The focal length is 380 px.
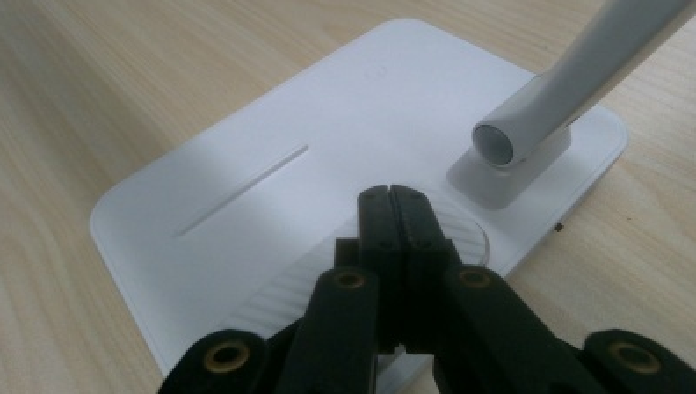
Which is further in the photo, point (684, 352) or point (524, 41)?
point (524, 41)

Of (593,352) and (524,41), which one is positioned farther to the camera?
(524,41)

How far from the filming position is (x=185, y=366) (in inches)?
2.17

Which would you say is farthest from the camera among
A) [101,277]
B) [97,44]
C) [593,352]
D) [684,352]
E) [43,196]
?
[97,44]

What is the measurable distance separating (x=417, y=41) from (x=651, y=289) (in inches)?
5.34

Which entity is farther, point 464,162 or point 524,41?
point 524,41

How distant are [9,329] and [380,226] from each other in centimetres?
13.7

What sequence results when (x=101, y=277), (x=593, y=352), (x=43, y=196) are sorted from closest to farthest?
(x=593, y=352)
(x=101, y=277)
(x=43, y=196)

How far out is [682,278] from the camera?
12.3 cm

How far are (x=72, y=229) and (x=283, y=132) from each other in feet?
0.304

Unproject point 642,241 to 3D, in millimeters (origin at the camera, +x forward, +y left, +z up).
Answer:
(131, -103, -16)

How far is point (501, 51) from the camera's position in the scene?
0.629 feet

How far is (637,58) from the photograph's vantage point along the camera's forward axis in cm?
7.1

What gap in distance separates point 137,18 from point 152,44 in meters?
0.034

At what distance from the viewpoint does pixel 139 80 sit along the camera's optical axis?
20.2cm

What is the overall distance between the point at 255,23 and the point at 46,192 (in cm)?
13.7

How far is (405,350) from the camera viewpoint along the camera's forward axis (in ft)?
0.272

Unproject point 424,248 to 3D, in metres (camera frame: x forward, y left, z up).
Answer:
(0.077, -0.015, -0.010)

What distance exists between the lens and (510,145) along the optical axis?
4.12 inches

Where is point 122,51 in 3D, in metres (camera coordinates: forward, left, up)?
(0.217, 0.128, 0.082)

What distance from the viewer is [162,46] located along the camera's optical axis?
21.7 centimetres

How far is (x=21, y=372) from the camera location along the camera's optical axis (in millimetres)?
125

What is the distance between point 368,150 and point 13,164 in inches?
6.45
